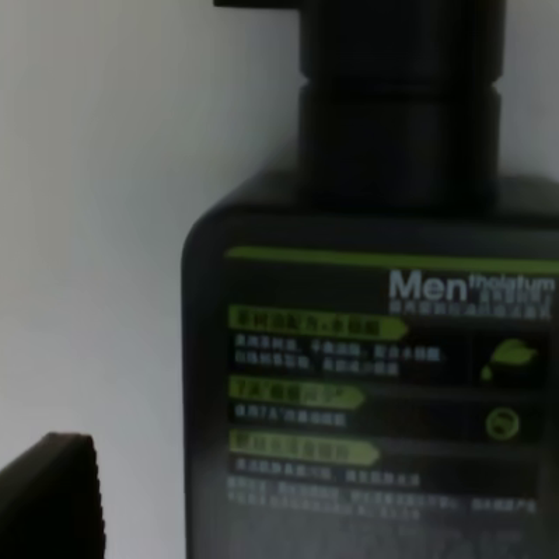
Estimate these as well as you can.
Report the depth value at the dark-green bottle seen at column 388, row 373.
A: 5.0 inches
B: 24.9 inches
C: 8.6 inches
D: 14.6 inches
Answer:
A
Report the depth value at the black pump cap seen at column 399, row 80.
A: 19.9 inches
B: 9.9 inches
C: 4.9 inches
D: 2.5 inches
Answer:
C
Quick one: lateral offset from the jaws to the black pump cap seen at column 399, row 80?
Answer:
Right 0.2 inches
